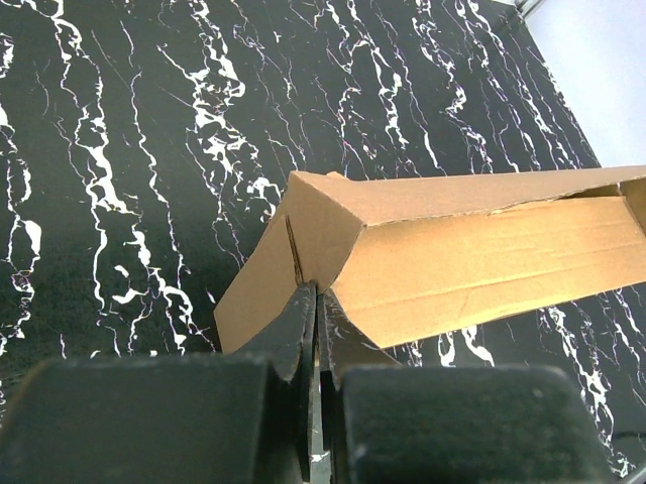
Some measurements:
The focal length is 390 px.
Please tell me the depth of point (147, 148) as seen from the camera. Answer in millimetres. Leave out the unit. 337
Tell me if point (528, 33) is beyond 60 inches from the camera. no
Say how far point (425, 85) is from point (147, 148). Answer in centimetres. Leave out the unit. 36.4
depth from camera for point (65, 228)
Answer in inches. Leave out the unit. 11.4
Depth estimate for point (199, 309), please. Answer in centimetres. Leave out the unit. 30.8
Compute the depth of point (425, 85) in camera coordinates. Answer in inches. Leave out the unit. 20.5
